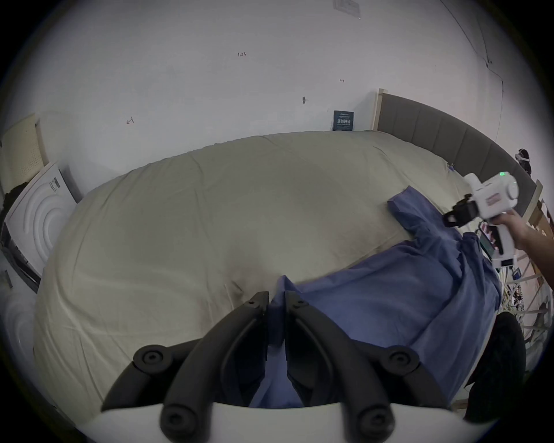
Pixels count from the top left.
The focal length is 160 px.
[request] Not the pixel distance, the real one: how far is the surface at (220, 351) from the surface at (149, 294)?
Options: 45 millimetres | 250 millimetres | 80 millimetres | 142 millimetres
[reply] 250 millimetres
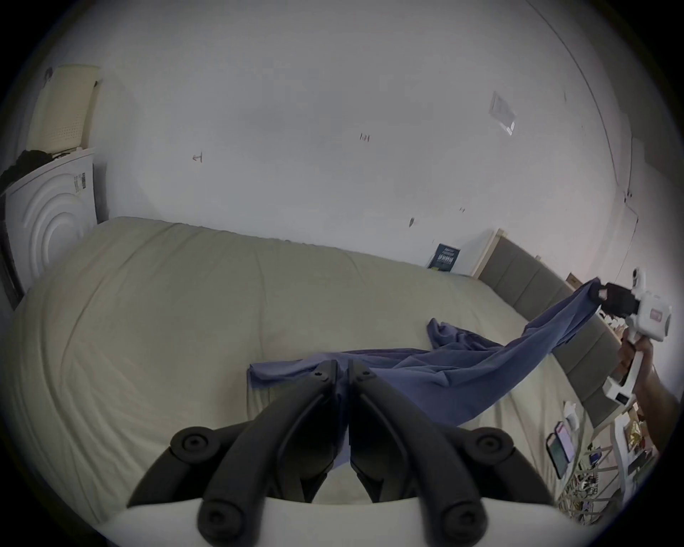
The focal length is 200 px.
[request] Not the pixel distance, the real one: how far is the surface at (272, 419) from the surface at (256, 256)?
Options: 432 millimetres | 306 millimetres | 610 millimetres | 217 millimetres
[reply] 610 millimetres
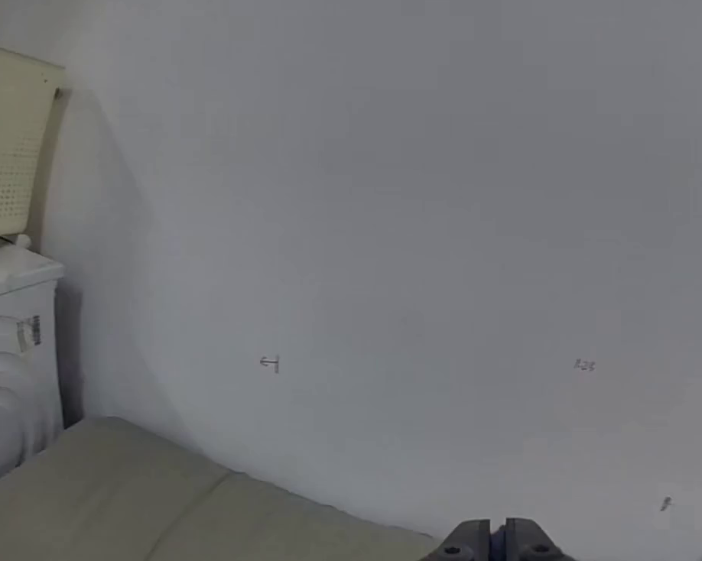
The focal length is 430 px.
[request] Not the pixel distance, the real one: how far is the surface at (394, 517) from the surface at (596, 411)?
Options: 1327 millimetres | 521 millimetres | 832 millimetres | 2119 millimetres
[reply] 521 millimetres
